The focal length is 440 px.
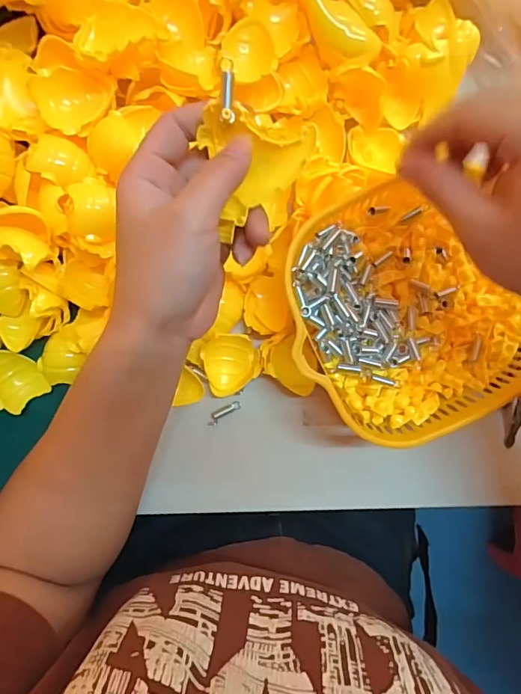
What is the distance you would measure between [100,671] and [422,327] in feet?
0.890

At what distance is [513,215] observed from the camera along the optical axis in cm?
19.6

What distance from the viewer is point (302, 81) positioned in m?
0.333

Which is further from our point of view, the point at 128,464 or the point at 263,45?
the point at 263,45

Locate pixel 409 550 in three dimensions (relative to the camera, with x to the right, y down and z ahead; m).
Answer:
(0.154, 0.212, 0.461)

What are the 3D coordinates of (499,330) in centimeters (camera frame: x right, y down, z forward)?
(17.4, -1.2, 32.3)

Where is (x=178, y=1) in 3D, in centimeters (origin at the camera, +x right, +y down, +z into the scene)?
(-5.7, -23.8, 30.6)

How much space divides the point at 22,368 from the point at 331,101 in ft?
1.008

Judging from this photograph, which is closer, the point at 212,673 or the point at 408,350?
the point at 212,673

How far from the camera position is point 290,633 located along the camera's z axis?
26.1cm

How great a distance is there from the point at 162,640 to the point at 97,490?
3.40 inches

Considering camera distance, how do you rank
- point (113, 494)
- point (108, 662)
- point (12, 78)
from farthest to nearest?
point (12, 78) > point (113, 494) > point (108, 662)

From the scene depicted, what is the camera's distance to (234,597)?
280mm

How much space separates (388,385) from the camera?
304mm

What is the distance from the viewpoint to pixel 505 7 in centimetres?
31.9

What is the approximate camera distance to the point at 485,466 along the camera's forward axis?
38.4 cm

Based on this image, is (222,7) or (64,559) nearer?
(64,559)

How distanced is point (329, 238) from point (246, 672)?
10.08 inches

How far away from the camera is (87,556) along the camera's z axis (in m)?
0.280

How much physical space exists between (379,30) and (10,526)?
411 mm

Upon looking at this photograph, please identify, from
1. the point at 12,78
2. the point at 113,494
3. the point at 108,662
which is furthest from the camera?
the point at 12,78

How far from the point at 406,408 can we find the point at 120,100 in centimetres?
29.7

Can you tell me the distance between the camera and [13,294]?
313mm
